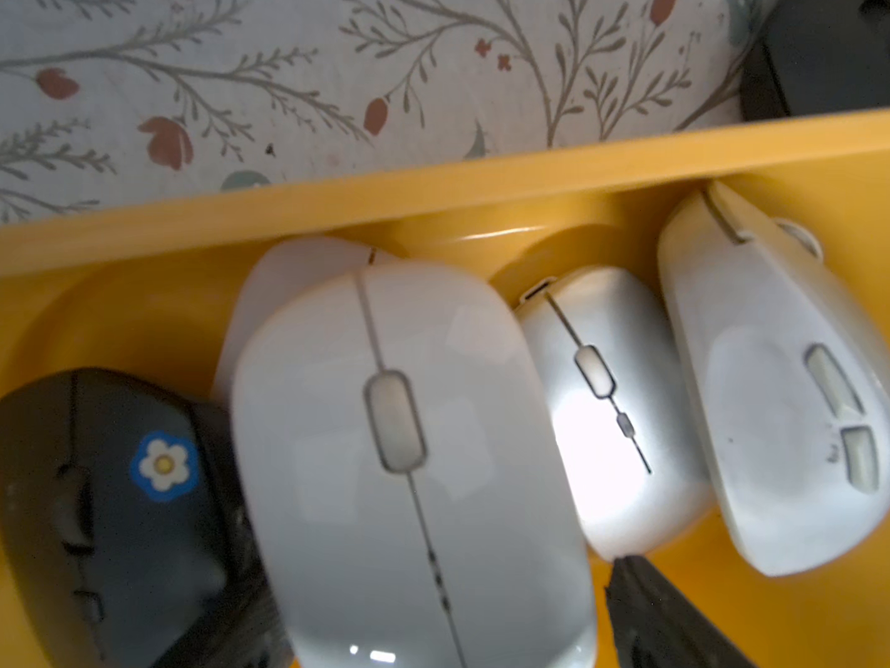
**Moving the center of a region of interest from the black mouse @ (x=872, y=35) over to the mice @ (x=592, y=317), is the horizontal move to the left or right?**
Left

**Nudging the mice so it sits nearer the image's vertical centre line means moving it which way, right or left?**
Left

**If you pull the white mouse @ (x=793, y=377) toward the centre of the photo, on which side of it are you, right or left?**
Left

